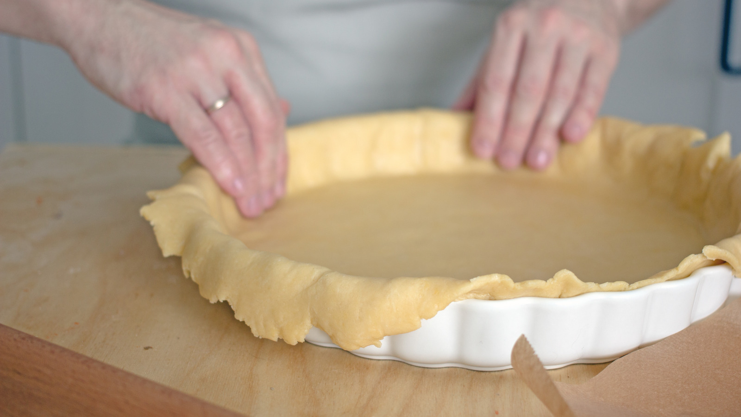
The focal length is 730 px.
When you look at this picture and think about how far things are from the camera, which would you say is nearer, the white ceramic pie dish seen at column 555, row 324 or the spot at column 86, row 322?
The white ceramic pie dish seen at column 555, row 324

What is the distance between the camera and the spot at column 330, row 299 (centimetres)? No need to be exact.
33 centimetres

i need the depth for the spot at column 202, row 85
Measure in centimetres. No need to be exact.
45 centimetres

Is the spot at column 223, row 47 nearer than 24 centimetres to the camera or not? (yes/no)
No

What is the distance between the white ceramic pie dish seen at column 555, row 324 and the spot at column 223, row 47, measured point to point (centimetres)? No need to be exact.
26 centimetres

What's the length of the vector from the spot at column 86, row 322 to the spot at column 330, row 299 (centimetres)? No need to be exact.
15 centimetres

